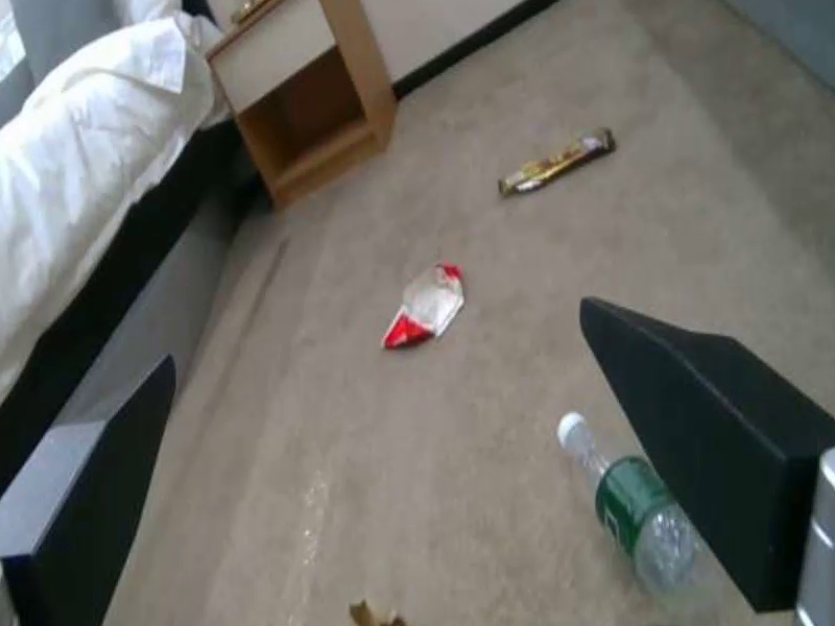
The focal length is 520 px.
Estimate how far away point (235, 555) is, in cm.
73.7
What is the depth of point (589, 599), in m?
0.45
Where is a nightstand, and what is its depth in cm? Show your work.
Position in the image: (300, 45)
Edge pixels: (234, 111), (377, 47)
Apparent size = √((377 - 234)² + (111 - 47)²) = 157 px
Physical size ≈ 47.4 cm
Distance from the camera = focal length · physical size / apparent size = 520 · 47.4 / 157 = 157.0 cm
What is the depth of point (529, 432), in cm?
60.1
